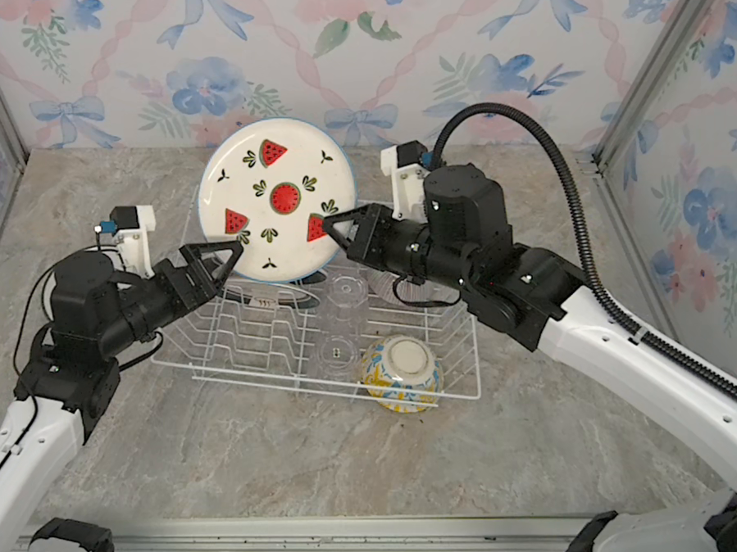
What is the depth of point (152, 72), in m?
1.114
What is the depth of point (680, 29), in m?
0.998
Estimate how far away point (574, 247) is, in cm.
108.6
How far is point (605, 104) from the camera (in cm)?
116.6
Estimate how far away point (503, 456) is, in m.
0.862
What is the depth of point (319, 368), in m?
0.830
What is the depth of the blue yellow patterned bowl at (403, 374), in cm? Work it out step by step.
Edges: (403, 335), (403, 414)
Physical size ≈ 11.1 cm
Apparent size = 414 - 335 = 79 px
Focal length ≈ 610 px
Distance = focal length × physical size / apparent size = 610 × 11.1 / 79 = 85.7 cm
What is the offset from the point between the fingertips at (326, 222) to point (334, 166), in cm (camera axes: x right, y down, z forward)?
1.0, -6.7, 0.0
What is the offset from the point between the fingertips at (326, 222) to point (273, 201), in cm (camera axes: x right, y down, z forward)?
-6.4, -2.6, 2.2
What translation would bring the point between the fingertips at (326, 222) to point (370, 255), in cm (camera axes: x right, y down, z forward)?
3.8, 3.5, -9.8
